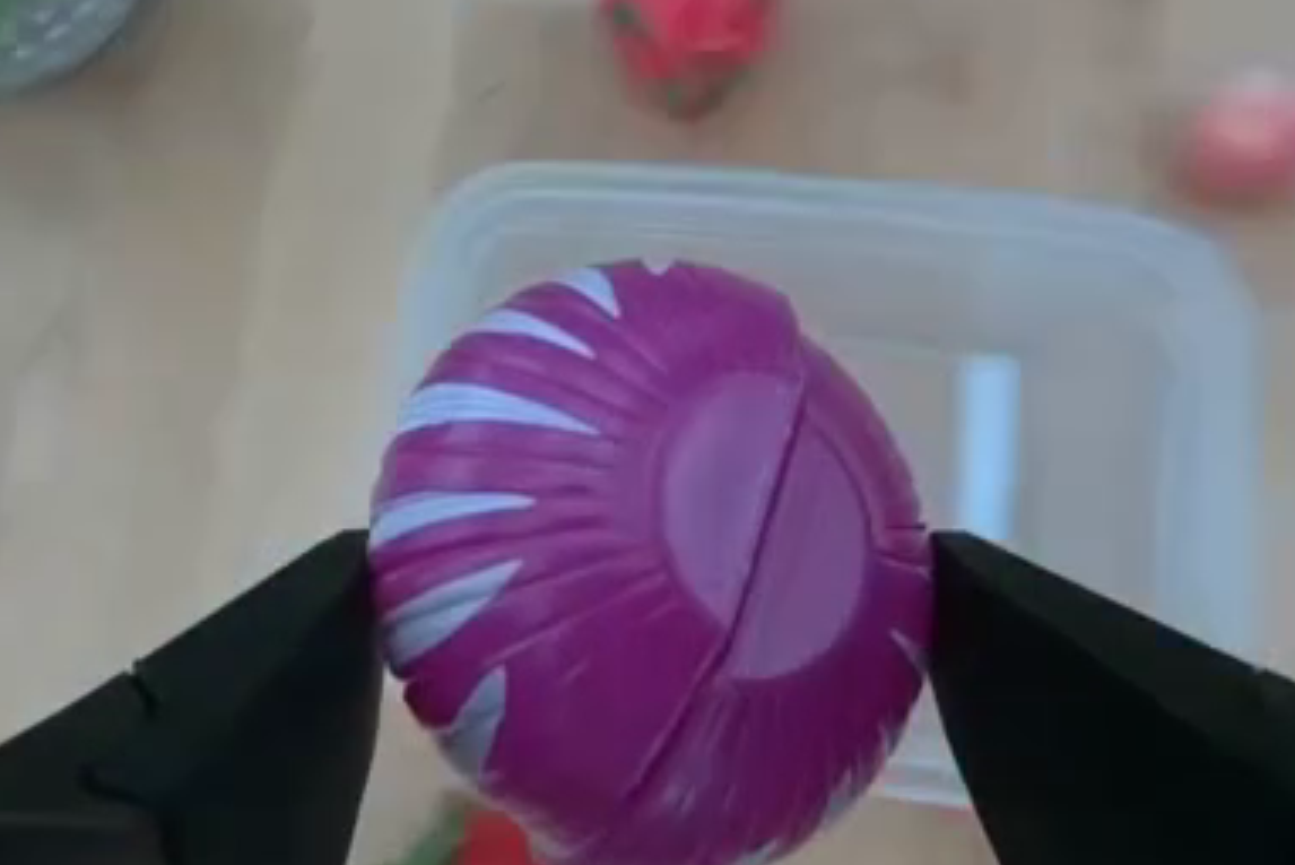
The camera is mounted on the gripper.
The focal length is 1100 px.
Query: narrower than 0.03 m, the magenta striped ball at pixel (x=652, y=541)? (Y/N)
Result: N.
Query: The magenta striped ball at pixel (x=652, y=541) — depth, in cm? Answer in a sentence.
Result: Seen from the camera, the magenta striped ball at pixel (x=652, y=541) lies at a depth of 8.5 cm.
